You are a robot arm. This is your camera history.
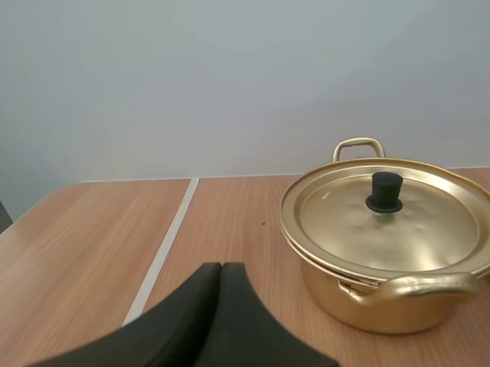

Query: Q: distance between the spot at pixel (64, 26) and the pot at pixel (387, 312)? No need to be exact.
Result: Straight line: 463 mm.
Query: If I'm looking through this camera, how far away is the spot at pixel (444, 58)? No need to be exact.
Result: Looks like 396 mm.
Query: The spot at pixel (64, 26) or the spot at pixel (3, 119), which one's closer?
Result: The spot at pixel (64, 26) is closest.
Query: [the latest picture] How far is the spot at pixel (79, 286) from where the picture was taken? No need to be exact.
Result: It's about 334 mm away.
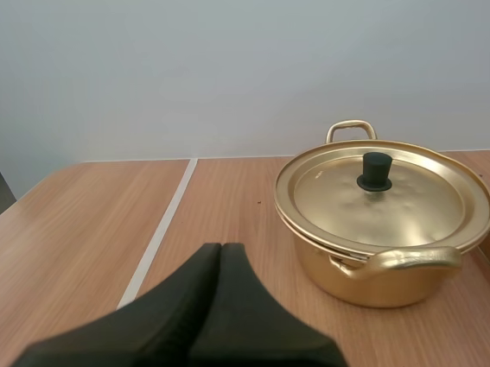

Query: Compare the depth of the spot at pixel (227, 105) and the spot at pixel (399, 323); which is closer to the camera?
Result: The spot at pixel (399, 323), it seems.
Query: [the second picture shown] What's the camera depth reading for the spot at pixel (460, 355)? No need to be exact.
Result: About 222 mm from the camera.
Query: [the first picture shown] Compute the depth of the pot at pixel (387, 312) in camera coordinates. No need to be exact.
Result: The depth is 225 mm.
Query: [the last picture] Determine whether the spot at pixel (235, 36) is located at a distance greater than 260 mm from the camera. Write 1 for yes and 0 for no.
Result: 1
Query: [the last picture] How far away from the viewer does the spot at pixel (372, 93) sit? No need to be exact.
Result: Looks like 432 mm.
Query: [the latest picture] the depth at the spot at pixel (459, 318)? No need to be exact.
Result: About 245 mm from the camera.
